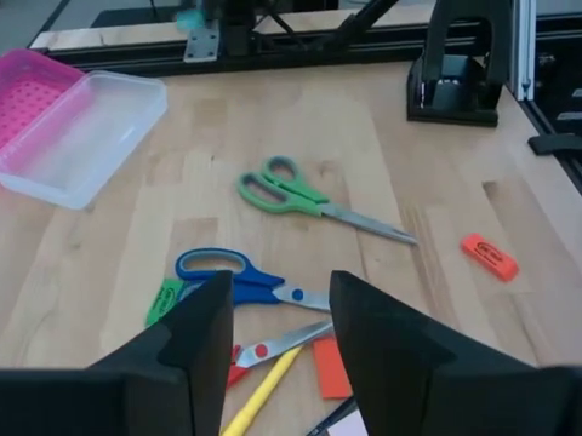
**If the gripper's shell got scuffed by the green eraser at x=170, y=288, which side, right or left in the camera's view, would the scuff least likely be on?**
right

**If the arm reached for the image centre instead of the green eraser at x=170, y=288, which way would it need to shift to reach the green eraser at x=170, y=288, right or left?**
left

